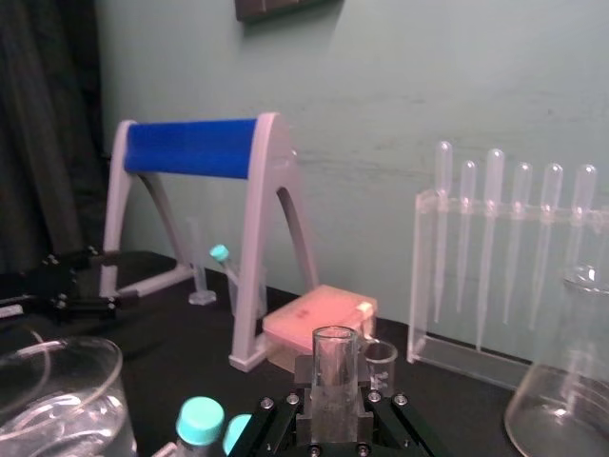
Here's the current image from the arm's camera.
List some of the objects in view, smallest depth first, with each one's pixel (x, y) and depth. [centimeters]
1. tube with turquoise cap: [200, 421]; 18.4 cm
2. clear glass beaker: [66, 397]; 26.2 cm
3. plastic transfer pipette: [585, 178]; 30.4 cm
4. clear glass beaker: [559, 407]; 31.0 cm
5. plastic transfer pipette: [552, 184]; 32.0 cm
6. plastic transfer pipette: [522, 176]; 33.2 cm
7. plastic transfer pipette: [494, 175]; 34.4 cm
8. plastic transfer pipette: [443, 151]; 35.8 cm
9. plastic transfer pipette: [468, 176]; 35.8 cm
10. small clear glass cup: [381, 355]; 37.1 cm
11. clear plastic pipette rack: [486, 293]; 38.0 cm

